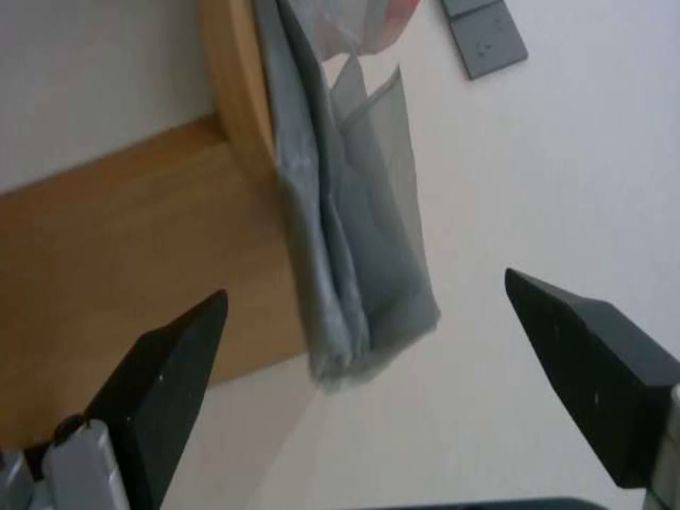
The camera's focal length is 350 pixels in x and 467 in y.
The spot at (101, 57): less than 30 cm from camera? Write 1 for yes and 0 for no.
1
distance from the spot at (101, 57) to the spot at (627, 193)? In centimetres, please. Digits only.
55.8
For this photo, is the spot at (627, 193) or the spot at (263, 326) closer to the camera?
spot at (263, 326)
Estimate the camera's range to the spot at (465, 299). In centimetres, please. Digits only.
43.8
Report the depth value at the spot at (518, 150). In centimetres, please. Digits only.
47.6
